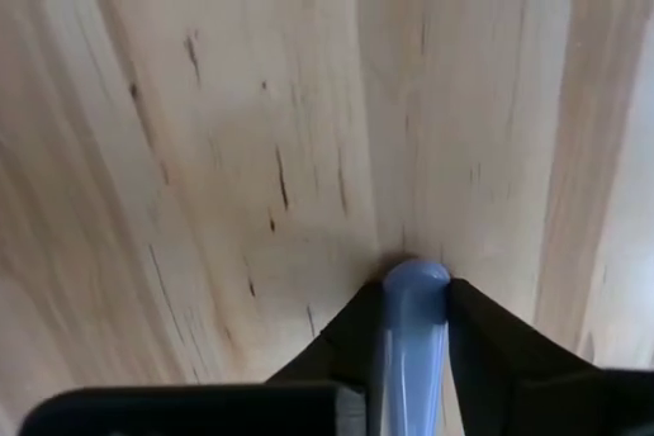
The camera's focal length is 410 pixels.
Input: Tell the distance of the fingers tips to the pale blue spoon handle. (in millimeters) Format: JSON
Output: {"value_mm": 7}
